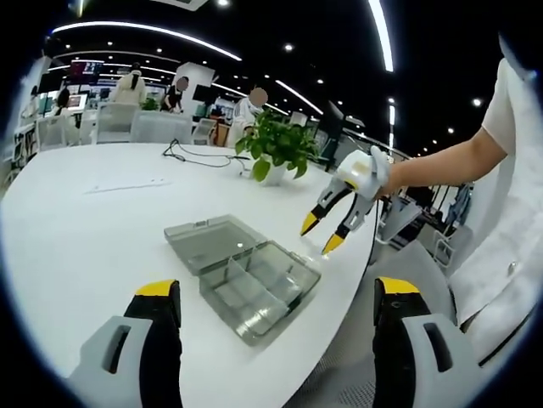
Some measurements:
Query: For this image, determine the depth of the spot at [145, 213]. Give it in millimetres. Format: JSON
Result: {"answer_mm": 320}
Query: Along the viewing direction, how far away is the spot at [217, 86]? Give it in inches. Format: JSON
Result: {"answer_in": 175.5}
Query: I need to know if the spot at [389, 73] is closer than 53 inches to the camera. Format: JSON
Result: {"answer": false}
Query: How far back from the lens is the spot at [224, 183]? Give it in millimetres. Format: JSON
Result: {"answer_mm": 642}
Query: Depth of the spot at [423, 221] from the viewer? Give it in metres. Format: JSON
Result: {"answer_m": 2.161}
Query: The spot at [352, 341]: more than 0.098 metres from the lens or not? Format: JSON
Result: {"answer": true}
